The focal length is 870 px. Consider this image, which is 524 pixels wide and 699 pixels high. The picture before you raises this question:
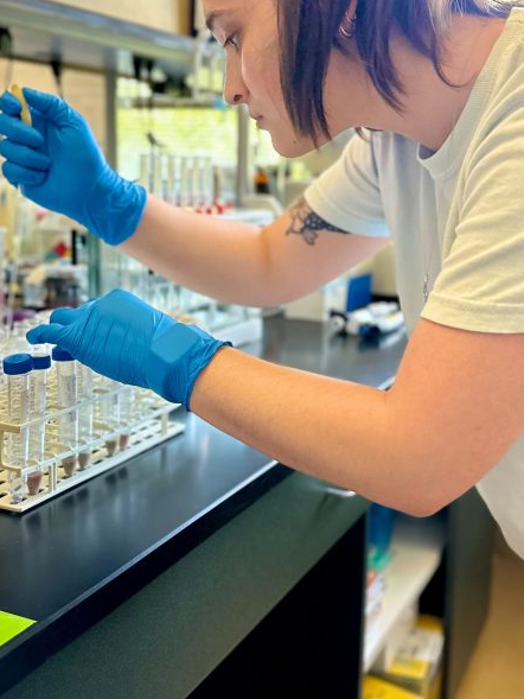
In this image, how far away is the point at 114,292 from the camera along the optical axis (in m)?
0.85

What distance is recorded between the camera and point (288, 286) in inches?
46.8

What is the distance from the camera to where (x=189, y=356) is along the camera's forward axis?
0.76 metres

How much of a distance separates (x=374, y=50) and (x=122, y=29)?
80 centimetres

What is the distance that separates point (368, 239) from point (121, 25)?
0.55 metres

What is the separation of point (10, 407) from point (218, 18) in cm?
42

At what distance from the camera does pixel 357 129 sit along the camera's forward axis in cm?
96

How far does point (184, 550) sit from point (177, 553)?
0.01m

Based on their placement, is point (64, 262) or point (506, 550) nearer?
point (64, 262)

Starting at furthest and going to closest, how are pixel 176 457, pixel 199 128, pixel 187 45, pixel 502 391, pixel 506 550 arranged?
pixel 506 550 > pixel 199 128 > pixel 187 45 > pixel 176 457 > pixel 502 391

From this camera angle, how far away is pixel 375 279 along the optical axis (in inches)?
82.2

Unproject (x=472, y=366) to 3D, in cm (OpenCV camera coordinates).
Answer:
(15, 1, 62)

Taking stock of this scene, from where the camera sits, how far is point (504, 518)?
88cm

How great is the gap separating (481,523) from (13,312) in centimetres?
123

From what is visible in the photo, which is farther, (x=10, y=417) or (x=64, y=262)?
(x=64, y=262)

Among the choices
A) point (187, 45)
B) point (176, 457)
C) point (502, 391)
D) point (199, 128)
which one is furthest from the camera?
point (199, 128)

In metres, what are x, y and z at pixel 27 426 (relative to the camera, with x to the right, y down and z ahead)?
(-0.22, 0.07, 0.82)

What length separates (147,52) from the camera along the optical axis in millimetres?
1690

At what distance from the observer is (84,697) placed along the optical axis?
72cm

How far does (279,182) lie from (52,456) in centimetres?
143

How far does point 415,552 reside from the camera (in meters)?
1.87

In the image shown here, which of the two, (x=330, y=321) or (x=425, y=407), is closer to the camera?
(x=425, y=407)

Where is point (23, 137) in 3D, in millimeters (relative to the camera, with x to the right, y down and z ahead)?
(-297, -265, 1077)
